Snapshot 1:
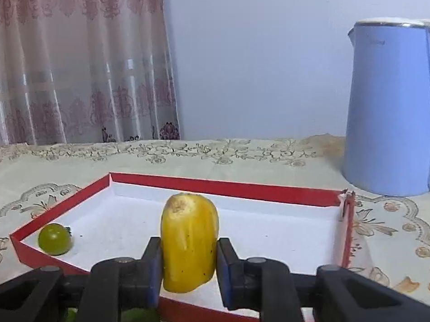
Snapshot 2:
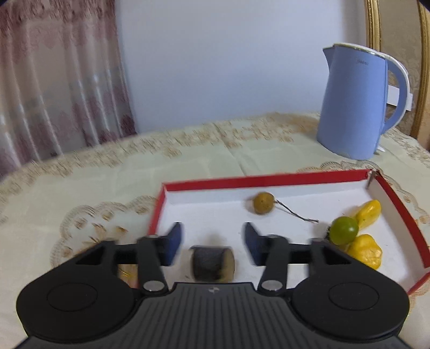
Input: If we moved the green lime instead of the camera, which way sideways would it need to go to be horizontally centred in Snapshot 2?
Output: left
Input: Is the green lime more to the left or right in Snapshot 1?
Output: left
